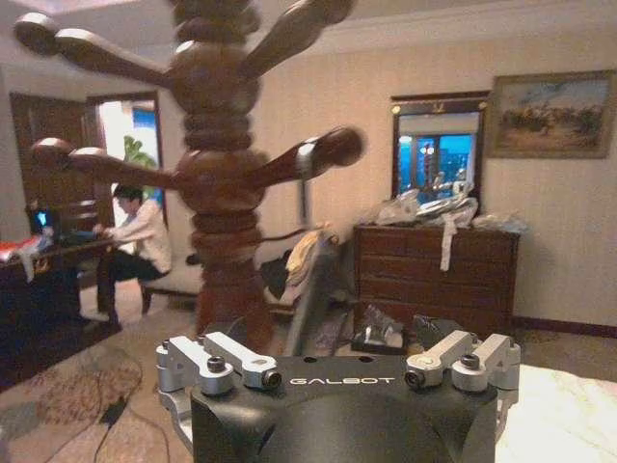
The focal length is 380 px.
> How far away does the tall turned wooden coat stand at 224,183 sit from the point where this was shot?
The camera is 0.35 meters from the tall turned wooden coat stand at 224,183.
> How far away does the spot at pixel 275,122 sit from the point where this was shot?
The camera is 3.59 meters from the spot at pixel 275,122.
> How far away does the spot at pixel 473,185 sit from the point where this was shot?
The camera is 3.09 meters from the spot at pixel 473,185.
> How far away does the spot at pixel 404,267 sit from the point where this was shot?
The camera is 2.92 meters from the spot at pixel 404,267.
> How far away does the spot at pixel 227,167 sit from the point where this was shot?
The camera is 0.35 meters from the spot at pixel 227,167.
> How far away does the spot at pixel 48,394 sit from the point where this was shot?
The camera is 2.30 meters from the spot at pixel 48,394.
